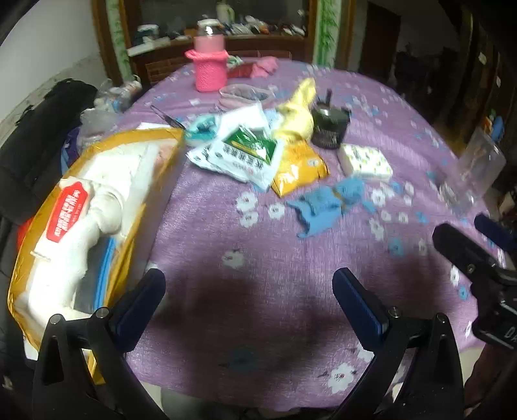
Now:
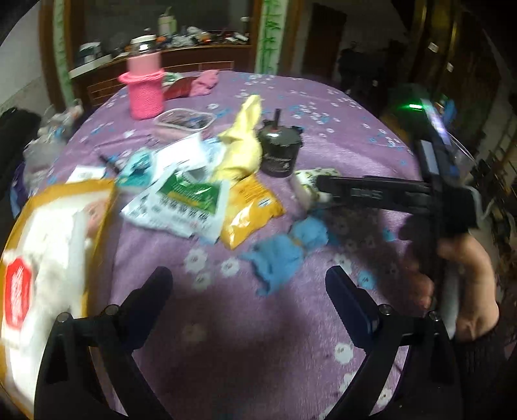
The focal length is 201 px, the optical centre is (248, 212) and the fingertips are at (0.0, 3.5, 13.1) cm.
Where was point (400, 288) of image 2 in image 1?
[427, 265]
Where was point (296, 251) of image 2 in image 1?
[337, 201]
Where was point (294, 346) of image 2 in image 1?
[322, 288]
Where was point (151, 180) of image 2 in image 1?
[214, 135]
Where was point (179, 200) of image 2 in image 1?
[239, 149]
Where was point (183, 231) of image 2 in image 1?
[240, 175]
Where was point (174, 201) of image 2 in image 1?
[235, 149]
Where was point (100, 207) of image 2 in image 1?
[166, 150]
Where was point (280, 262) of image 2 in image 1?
[321, 207]
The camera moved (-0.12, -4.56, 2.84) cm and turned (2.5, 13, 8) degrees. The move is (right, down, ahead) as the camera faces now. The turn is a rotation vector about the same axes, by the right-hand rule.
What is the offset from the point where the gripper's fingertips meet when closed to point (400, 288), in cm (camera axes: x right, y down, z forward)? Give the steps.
In image 1: (427, 265)
Lens distortion: too large to triangulate
Depth by eye ~ 17.4 cm
Right of the camera ~ 18.1 cm
Down from the camera ~ 9.1 cm
From the fingertips = (right, down, depth) - fingertips = (18.1, 9.1, 17.4) - (0.0, 3.5, 13.1) = (18.1, 5.6, 4.3) cm
Between the fingers? no
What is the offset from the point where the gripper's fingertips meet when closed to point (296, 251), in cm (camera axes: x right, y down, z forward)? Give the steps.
In image 1: (337, 201)
Lens distortion: too large to triangulate
Depth by eye ~ 17.2 cm
Right of the camera ~ 4.3 cm
Down from the camera ~ 3.5 cm
From the fingertips = (right, down, depth) - fingertips = (4.3, 3.5, 17.2) - (0.0, 3.5, 13.1) = (4.3, 0.0, 4.1) cm
Between the fingers? no
